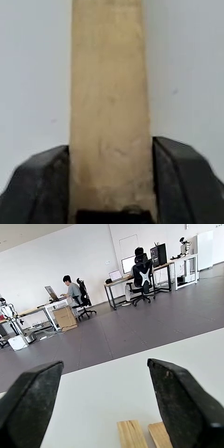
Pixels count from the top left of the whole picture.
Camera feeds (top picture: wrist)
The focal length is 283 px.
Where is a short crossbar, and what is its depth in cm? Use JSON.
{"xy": [105, 41], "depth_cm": 10.4}
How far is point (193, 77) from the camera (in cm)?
11.7
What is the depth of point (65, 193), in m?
0.086
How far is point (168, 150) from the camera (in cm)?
8.1
